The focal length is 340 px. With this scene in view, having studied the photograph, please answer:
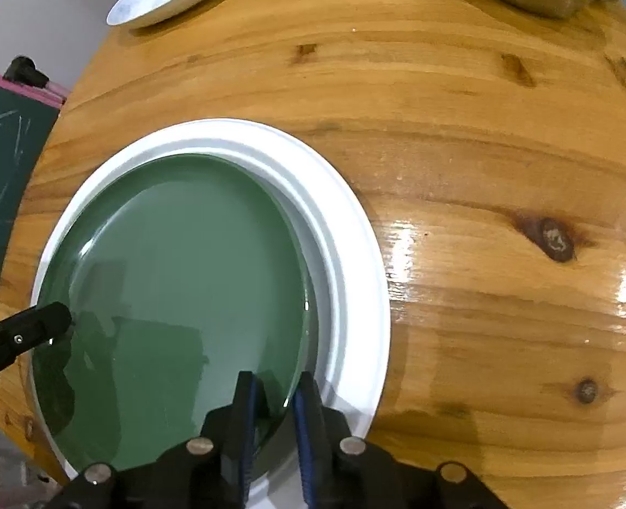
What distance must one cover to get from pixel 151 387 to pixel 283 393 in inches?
3.03

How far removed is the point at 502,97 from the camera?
15.3 centimetres

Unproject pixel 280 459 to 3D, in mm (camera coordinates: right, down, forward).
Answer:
(-11, 76, 108)

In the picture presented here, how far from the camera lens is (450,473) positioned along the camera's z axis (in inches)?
2.46

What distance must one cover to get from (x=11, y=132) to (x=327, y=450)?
26.88 inches

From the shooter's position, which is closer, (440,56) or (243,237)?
(243,237)

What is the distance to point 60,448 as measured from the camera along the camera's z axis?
0.401ft

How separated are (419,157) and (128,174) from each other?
0.157 meters

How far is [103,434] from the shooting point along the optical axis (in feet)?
0.435

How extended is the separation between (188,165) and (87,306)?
0.105 m

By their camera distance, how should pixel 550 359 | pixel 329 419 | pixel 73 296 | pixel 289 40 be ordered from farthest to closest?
pixel 289 40 → pixel 73 296 → pixel 550 359 → pixel 329 419

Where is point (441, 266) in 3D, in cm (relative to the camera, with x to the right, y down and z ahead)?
(5.5, 0.4, 13.5)

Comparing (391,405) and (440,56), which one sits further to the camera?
(440,56)

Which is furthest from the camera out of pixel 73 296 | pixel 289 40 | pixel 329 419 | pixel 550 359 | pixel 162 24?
pixel 162 24

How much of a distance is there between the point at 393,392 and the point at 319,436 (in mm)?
54

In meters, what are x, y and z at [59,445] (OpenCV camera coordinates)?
(-0.141, 0.104, 0.123)

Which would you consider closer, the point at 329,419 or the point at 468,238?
the point at 329,419

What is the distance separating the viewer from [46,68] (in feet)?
1.982

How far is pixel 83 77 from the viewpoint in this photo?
285 millimetres

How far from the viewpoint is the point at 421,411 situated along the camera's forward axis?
11.9 cm

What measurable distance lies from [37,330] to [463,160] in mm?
236

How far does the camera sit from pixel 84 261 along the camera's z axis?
175 mm

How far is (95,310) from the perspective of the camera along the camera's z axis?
0.163 meters
